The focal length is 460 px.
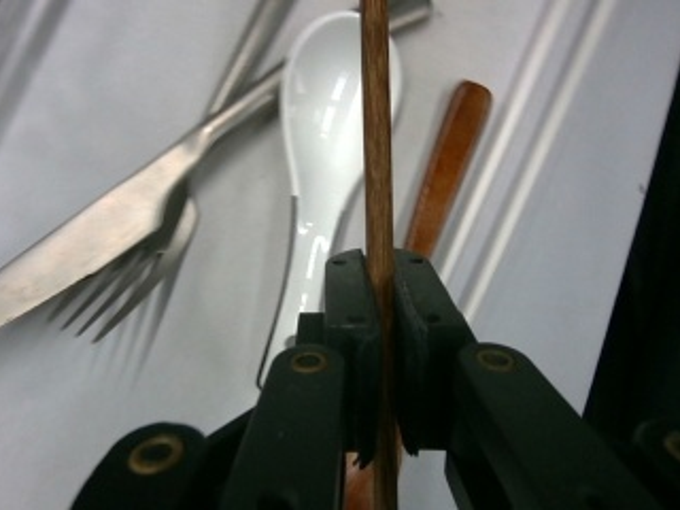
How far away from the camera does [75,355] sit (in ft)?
0.531

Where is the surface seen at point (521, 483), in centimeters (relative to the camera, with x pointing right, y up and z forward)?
(2.0, -2.5, 5.1)

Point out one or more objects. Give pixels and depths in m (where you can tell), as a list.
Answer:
- fork (151, 270): 0.165 m
- brown chopstick (375, 139)
- knife (66, 266): 0.149 m
- white spoon (332, 117): 0.166 m

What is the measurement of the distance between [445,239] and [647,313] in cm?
11.4

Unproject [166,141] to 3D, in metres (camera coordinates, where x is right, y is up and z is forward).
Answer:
(-0.066, 0.043, 0.174)

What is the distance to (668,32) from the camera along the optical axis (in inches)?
7.62

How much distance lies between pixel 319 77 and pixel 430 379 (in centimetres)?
12.2

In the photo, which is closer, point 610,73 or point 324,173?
point 324,173

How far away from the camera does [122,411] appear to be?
0.527 ft

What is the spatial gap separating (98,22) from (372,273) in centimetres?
16.1

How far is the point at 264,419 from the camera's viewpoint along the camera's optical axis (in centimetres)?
5.9

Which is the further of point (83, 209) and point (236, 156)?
point (236, 156)

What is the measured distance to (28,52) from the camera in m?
0.174

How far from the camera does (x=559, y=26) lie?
0.191m

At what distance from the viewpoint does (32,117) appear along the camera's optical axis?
17.1 cm

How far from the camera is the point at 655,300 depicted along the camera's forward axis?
0.214 metres

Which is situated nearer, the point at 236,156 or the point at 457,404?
the point at 457,404

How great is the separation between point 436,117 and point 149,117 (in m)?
0.111
